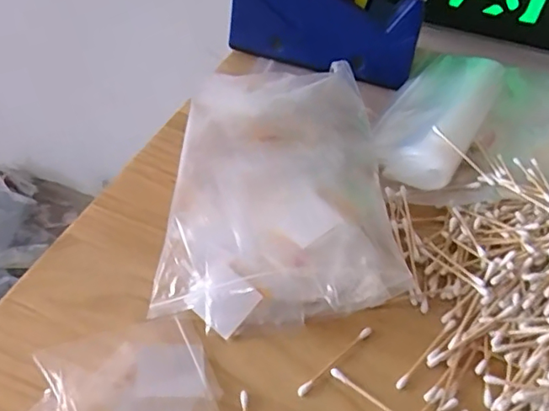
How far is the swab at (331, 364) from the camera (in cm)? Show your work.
Edge pixels: (298, 394), (370, 328)
Real size ~ 6.6 cm
Apparent size = sqrt((370 - 298)**2 + (394 - 328)**2) = 98 px
Focal length ~ 540 px
Distance from the camera = focal length * real size / apparent size = 540 * 6.6 / 98 = 36.4 cm
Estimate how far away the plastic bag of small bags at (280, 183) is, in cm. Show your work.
Edge pixels: (280, 72), (280, 325)
Real size ~ 20.7 cm
Apparent size = 325 - 72 = 253 px
Distance from the camera = focal length * real size / apparent size = 540 * 20.7 / 253 = 44.2 cm
